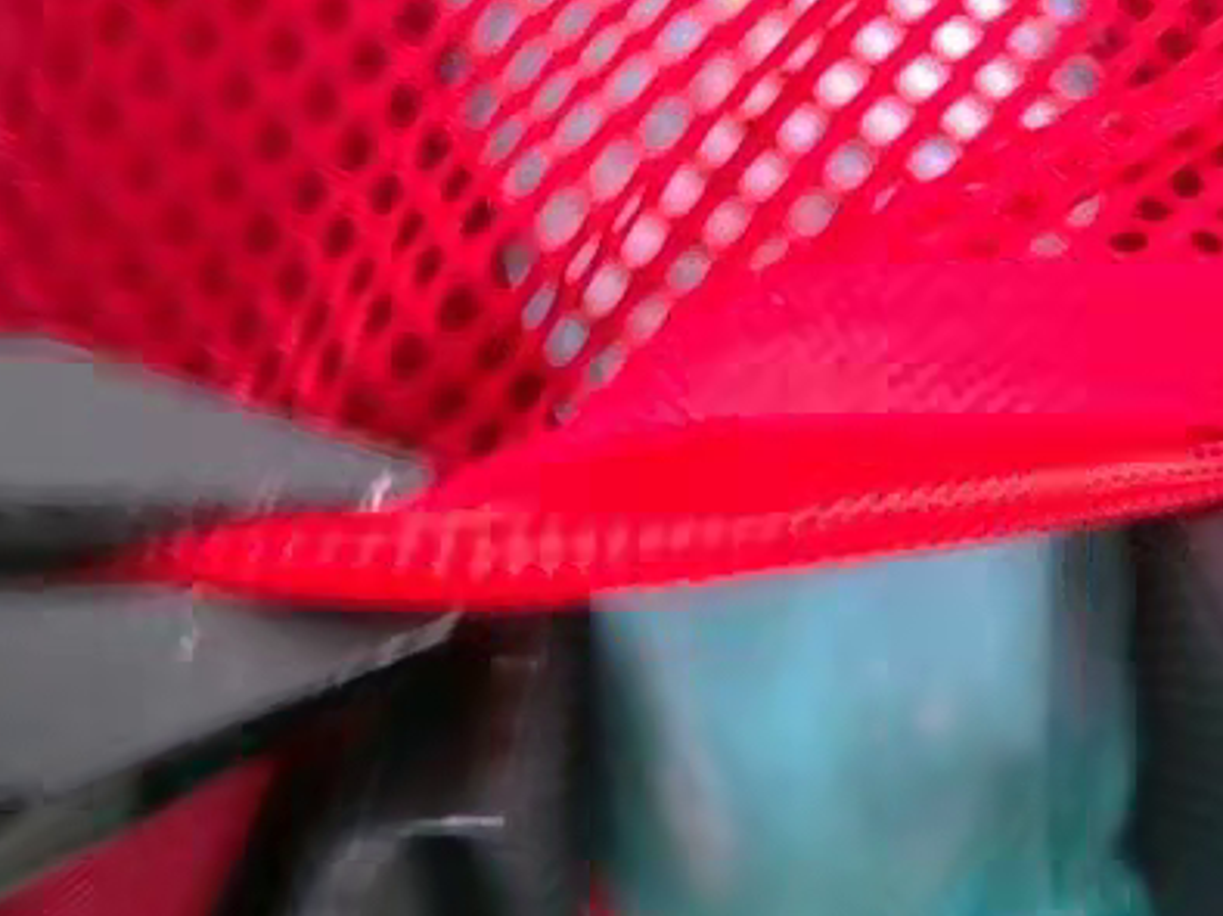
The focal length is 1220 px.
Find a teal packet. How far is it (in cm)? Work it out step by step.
Pixel: (861, 883)
Edges: (609, 875), (1132, 801)
Size in pixels = √((1132 − 609)² + (875 − 801)²) = 528 px
Real size ≈ 3.3 cm
Distance = focal length × real size / size in pixels = 1220 × 3.3 / 528 = 7.6 cm
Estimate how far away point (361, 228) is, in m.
0.11
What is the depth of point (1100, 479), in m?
0.07
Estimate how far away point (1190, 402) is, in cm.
8.4
